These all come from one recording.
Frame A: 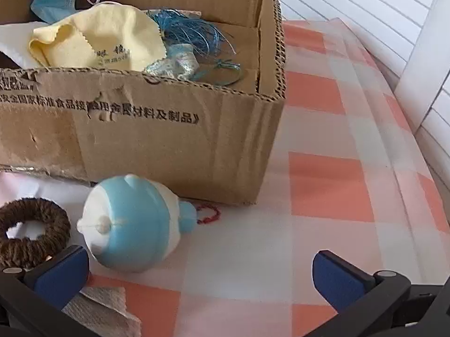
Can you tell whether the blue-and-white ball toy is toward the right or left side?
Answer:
left
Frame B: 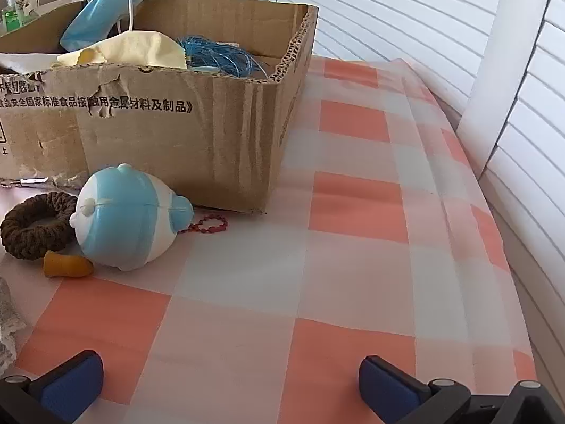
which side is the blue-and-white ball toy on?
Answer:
left
